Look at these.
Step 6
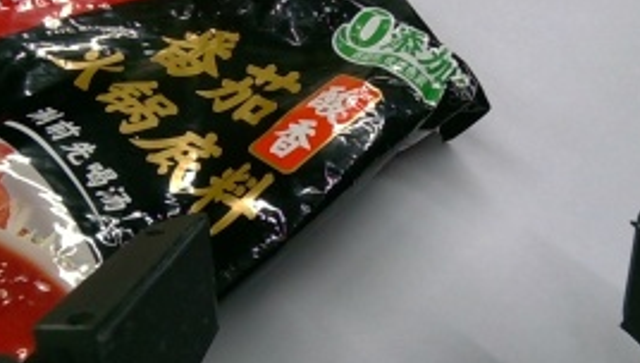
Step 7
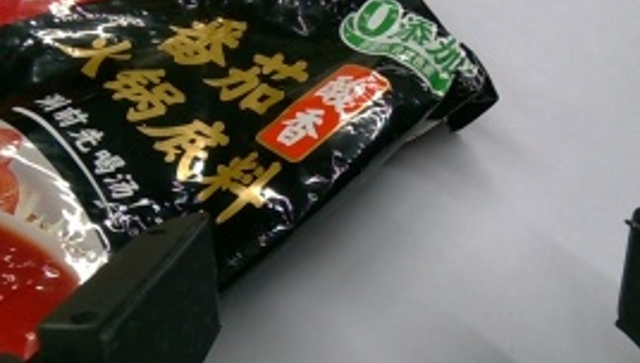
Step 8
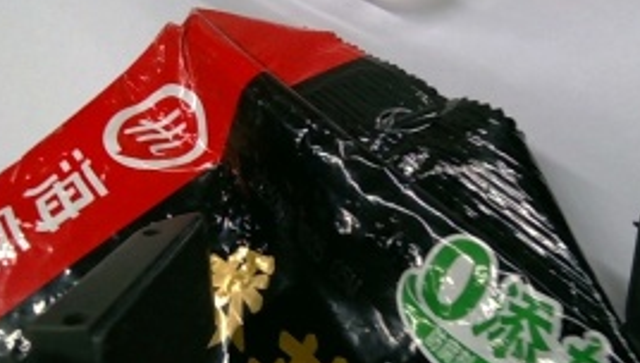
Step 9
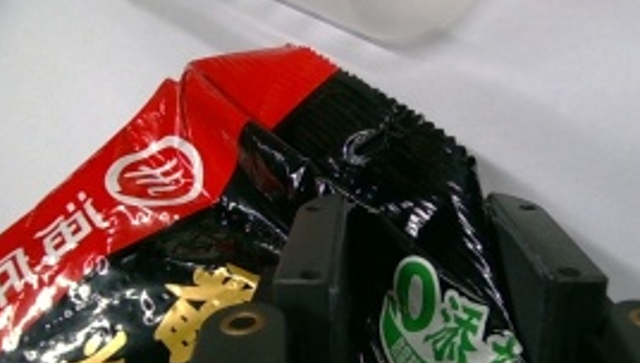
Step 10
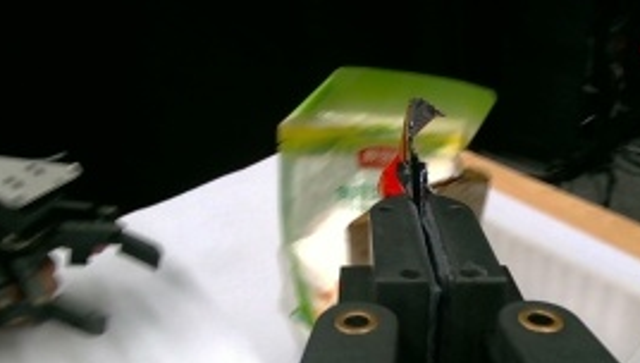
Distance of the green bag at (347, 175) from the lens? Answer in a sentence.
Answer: That's 37.1 cm.
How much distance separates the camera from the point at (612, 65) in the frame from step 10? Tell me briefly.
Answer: Estimated at 162.5 cm.
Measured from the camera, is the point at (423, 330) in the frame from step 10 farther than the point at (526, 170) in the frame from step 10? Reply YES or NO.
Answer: NO
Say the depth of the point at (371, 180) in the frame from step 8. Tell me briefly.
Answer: Estimated at 9.7 cm.
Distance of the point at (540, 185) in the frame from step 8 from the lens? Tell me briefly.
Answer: Roughly 9.0 cm.
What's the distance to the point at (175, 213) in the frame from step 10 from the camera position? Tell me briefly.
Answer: Around 61.9 cm.
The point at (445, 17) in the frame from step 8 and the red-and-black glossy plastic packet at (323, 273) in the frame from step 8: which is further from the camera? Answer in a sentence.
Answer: I'd go with the point at (445, 17) in the frame from step 8.
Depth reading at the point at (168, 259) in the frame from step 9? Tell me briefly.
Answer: Approximately 12.6 cm.
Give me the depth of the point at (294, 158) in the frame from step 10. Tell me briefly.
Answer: Depth: 35.5 cm.
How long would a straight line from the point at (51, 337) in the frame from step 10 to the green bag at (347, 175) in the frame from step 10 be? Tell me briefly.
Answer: Close to 30.8 cm.
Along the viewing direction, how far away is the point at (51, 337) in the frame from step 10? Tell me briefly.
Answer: Roughly 47.4 cm.
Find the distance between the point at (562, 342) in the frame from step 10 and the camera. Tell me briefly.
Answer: About 6.2 cm.
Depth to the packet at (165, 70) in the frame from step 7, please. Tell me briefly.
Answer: 14.4 cm or so.
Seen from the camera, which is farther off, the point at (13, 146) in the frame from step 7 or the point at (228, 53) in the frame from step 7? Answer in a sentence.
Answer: The point at (228, 53) in the frame from step 7 is deeper.
